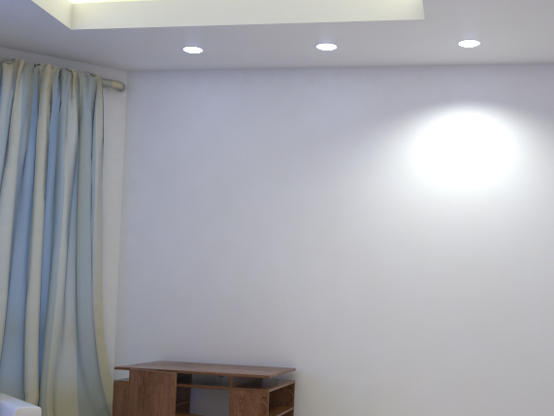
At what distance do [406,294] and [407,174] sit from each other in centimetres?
74

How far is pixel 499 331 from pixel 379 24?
1.92 m

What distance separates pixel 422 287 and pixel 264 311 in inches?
39.6

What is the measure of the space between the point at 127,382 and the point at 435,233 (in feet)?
6.72

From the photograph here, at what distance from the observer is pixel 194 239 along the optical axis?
18.3ft

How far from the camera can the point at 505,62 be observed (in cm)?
527

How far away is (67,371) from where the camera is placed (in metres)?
5.35

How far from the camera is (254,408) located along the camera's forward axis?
15.1 ft

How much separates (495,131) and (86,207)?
2.57m

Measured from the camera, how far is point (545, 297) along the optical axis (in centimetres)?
507

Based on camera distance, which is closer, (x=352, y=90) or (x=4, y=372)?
(x=4, y=372)

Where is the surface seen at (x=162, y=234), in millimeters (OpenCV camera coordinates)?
(-749, 176, 5643)

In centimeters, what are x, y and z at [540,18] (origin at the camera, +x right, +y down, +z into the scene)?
(135, -96, 451)

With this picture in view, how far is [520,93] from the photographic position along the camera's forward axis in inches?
207

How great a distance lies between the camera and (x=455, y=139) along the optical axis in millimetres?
5311

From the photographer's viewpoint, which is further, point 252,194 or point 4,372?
point 252,194

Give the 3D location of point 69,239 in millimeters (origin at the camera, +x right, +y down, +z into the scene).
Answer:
(-1309, 201, 5439)

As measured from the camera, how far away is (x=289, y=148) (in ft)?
18.1

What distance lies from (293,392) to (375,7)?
2.32m

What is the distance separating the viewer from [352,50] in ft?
16.9
